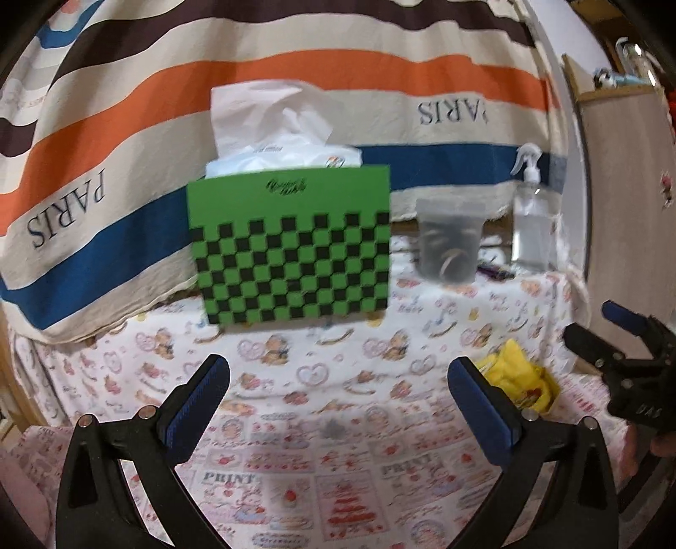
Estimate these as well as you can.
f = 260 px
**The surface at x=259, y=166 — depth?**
21.2 cm

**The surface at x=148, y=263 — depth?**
22.8 cm

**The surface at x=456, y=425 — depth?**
24.7 cm

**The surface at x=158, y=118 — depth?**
17.6 cm

